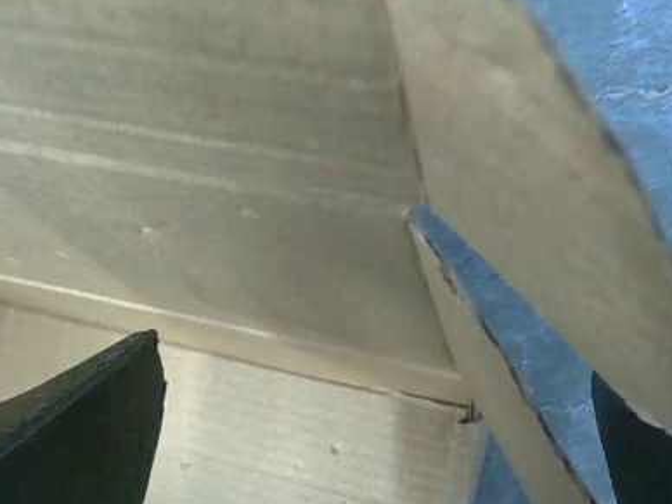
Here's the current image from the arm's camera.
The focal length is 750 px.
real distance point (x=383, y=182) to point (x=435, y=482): 15 centimetres
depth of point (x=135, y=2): 7 centimetres
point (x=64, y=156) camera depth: 11 centimetres
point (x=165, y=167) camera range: 11 centimetres
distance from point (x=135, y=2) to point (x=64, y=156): 5 centimetres
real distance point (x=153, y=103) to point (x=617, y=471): 10 centimetres
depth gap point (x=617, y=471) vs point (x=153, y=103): 4 centimetres
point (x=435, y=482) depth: 22 centimetres
